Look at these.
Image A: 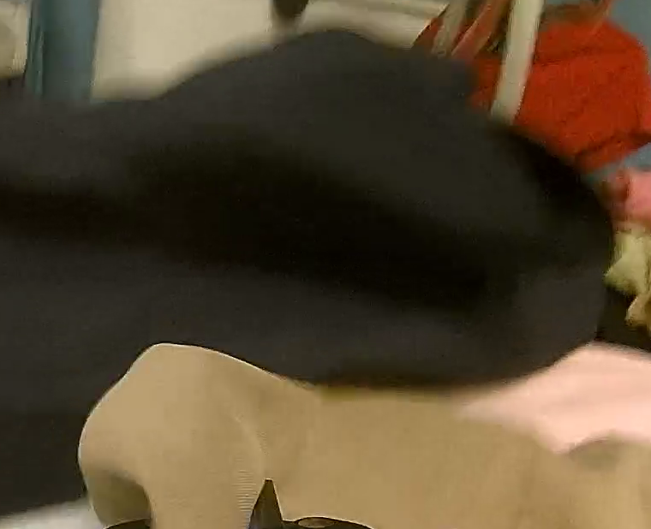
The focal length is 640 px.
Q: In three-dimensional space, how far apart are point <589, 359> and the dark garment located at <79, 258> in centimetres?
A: 24.2
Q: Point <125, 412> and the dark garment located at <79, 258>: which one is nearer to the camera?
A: point <125, 412>
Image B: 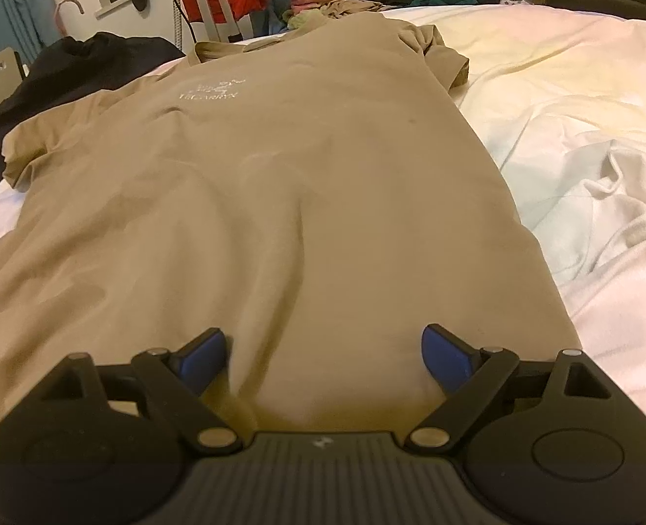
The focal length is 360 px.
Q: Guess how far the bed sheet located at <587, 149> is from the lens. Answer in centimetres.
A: 20.9
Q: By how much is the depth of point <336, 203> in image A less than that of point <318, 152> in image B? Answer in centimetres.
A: 4.8
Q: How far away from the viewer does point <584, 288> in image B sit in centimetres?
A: 13.7
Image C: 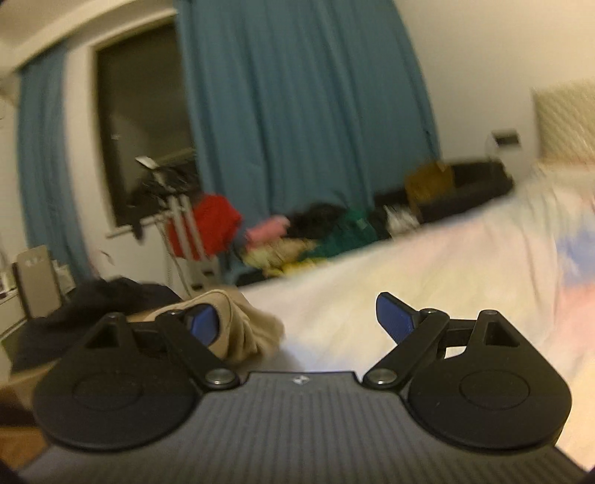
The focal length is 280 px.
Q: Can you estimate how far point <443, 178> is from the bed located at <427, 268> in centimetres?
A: 114.0
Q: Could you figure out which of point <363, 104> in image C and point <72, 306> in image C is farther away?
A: point <363, 104> in image C
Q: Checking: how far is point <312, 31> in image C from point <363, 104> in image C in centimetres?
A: 61.2
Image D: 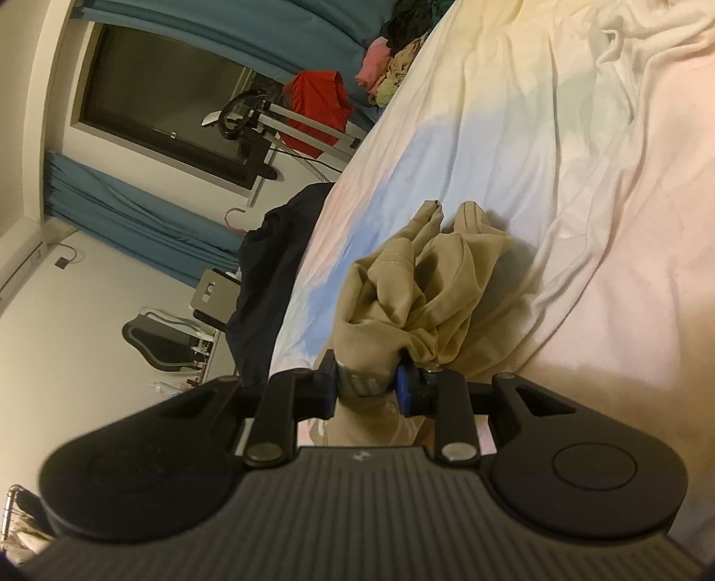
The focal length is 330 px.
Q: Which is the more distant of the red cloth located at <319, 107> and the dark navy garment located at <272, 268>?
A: red cloth
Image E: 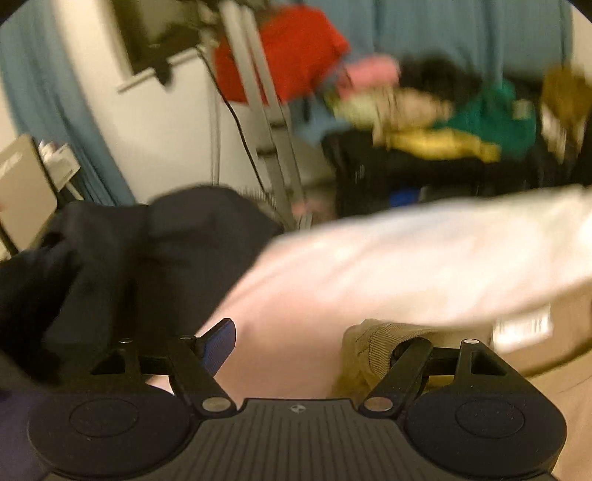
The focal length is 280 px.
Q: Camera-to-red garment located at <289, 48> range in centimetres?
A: 51.7
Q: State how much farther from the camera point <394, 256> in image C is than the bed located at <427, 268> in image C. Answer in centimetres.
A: 8.3
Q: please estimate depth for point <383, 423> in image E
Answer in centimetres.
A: 5.3
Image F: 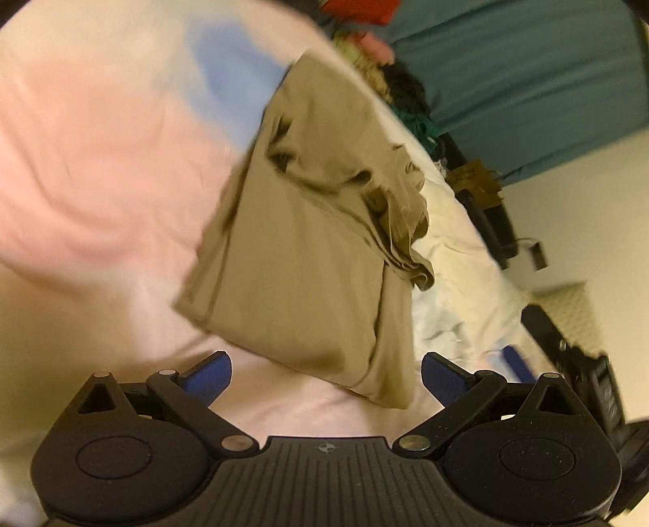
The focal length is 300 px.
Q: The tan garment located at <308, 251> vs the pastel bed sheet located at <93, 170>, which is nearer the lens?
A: pastel bed sheet
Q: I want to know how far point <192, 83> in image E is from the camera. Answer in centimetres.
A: 86.5
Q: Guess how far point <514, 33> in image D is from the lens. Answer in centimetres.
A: 28.1
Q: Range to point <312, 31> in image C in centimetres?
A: 147.9
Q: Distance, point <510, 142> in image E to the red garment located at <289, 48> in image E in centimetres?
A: 60.4
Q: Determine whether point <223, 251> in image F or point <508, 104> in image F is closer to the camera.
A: point <223, 251> in image F
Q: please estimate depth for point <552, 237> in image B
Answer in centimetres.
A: 16.5
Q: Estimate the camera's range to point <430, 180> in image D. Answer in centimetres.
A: 34.4
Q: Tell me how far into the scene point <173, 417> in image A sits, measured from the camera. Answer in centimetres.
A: 11.6
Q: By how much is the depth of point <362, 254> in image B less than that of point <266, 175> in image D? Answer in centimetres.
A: 154.3
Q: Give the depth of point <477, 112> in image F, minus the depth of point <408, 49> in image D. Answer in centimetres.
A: 35.7
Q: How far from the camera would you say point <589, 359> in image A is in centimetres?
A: 29.4
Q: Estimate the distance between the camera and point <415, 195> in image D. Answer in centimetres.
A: 36.0
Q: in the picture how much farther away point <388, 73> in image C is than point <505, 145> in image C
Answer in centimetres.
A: 42.2
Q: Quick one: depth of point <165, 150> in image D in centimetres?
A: 166.1
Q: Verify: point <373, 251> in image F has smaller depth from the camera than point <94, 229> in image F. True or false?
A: False.
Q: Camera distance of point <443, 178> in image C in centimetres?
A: 143.7
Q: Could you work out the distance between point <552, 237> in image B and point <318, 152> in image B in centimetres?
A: 15.1
